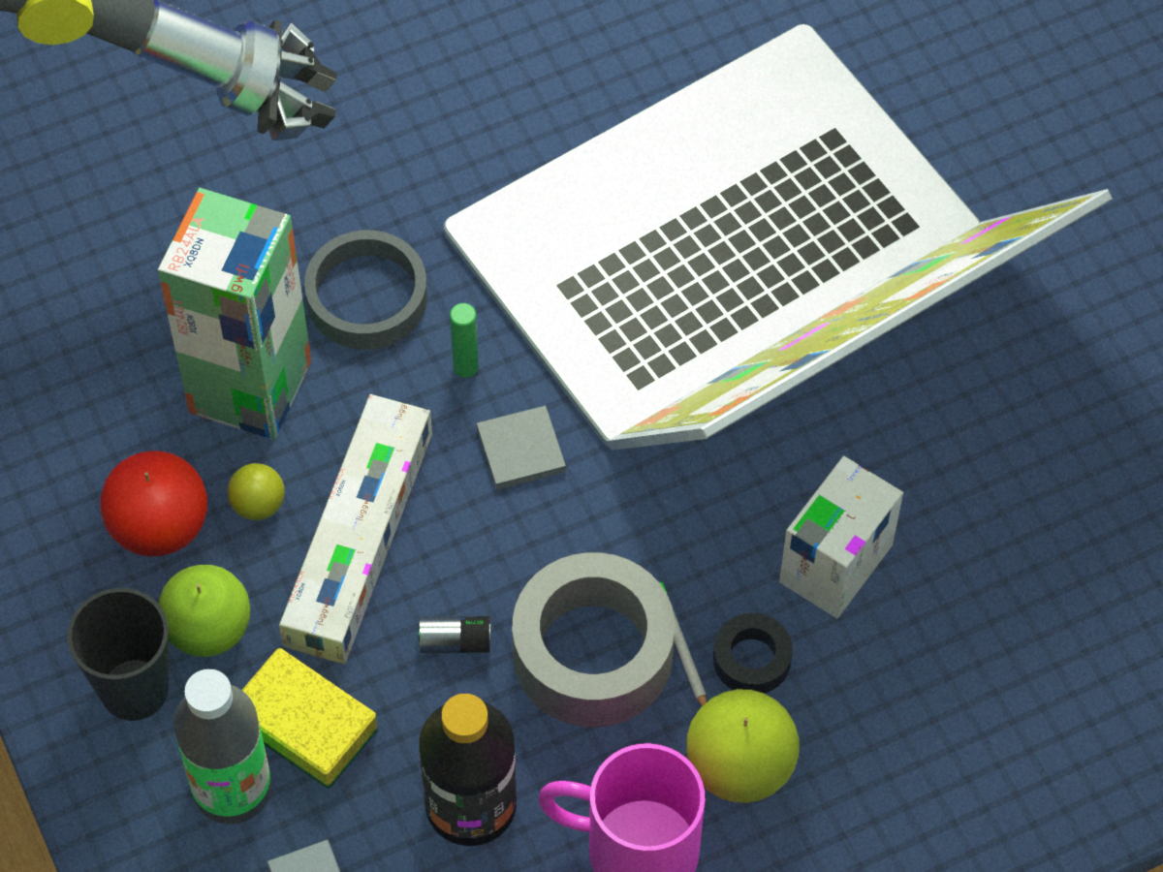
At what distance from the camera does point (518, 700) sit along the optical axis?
2.18 metres

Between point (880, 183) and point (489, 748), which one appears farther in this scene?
point (880, 183)

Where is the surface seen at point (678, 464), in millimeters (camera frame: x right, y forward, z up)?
(72, 2271, -21)

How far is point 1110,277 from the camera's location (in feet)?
7.72

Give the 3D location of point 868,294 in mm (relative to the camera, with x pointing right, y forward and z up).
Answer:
(215, 2290, 106)

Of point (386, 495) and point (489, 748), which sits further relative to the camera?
point (386, 495)

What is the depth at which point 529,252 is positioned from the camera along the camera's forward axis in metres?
2.35

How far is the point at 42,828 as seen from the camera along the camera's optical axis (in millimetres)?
2130

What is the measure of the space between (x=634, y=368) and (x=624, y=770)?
352 mm

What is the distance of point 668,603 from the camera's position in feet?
7.10

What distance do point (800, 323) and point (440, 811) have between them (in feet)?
1.60

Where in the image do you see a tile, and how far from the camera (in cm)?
(520,448), 226.6 cm

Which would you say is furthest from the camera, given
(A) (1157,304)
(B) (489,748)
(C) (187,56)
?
(A) (1157,304)

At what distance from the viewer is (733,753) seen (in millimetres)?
2086

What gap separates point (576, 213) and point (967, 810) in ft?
1.84

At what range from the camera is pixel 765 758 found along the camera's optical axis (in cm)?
208.7

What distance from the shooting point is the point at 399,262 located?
235.0 centimetres

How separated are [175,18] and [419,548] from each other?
1.377 ft
